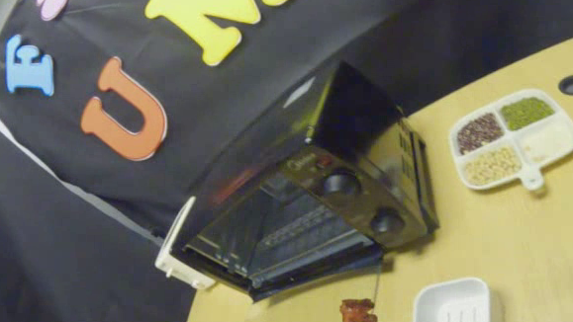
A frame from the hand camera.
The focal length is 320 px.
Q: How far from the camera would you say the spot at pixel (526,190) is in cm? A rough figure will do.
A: 27
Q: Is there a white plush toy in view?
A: Nope
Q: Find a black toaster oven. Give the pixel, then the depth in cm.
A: (326,189), 28 centimetres
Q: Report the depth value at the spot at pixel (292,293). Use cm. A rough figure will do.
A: 46
